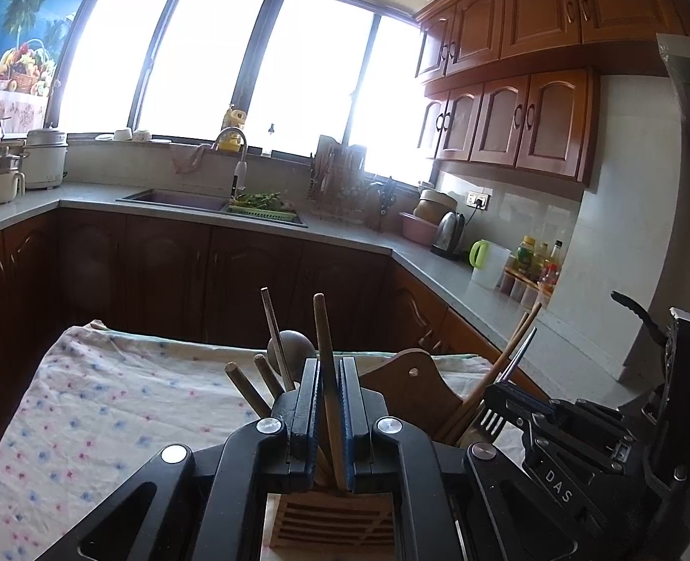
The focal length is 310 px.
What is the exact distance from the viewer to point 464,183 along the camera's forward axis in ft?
5.571

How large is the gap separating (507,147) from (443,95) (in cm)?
67.3

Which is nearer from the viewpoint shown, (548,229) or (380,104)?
(548,229)

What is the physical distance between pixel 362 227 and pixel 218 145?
0.872 metres

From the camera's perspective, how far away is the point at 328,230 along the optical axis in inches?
50.37

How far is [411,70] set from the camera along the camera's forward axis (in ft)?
5.134

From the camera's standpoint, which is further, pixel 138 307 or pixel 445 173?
pixel 445 173

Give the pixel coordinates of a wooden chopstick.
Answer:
[324, 341]

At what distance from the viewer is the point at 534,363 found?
55.1 cm

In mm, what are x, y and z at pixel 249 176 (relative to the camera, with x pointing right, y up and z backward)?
(-491, 547, -1497)

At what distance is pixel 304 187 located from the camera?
5.220 ft

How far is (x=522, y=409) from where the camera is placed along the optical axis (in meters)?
0.159

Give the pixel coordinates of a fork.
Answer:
[489,418]

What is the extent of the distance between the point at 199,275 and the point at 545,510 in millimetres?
1228

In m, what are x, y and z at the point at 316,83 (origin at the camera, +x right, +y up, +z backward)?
(-0.156, 1.204, -1.606)

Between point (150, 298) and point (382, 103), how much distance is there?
1722 millimetres

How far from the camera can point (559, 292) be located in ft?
2.658

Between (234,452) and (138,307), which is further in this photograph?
(138,307)

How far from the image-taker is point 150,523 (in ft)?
0.125
